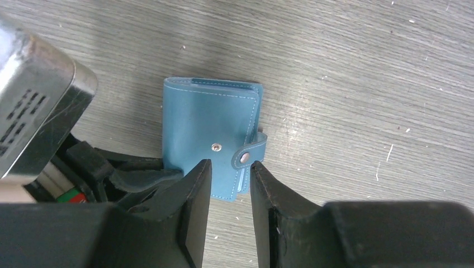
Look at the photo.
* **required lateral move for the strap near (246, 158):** right
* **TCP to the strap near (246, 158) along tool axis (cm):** 3.0
